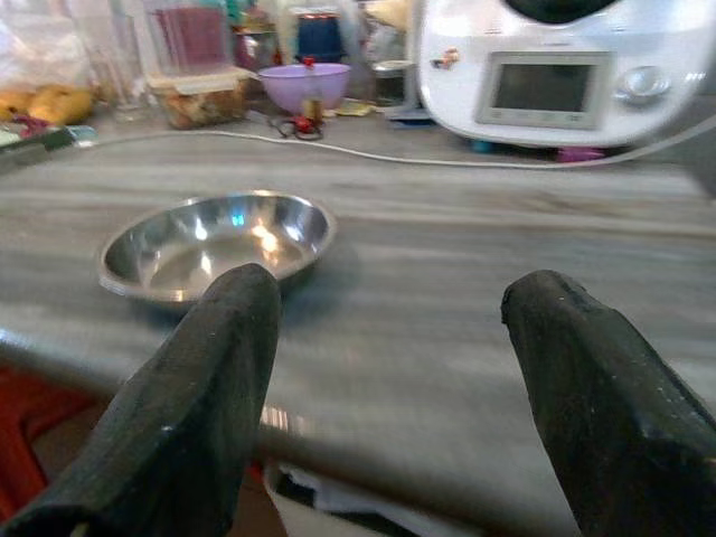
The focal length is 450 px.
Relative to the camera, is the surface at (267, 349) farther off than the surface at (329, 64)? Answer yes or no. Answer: no
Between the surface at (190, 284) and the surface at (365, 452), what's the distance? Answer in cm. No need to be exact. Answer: They're about 16 cm apart.
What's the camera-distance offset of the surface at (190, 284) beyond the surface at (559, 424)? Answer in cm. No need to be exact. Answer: It's 20 cm farther away.
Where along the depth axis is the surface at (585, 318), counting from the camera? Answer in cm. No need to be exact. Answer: Depth: 7 cm.
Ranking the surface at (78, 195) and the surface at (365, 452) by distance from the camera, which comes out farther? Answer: The surface at (78, 195), it's more distant.
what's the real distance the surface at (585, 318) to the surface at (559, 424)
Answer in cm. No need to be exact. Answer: Estimated: 2 cm.
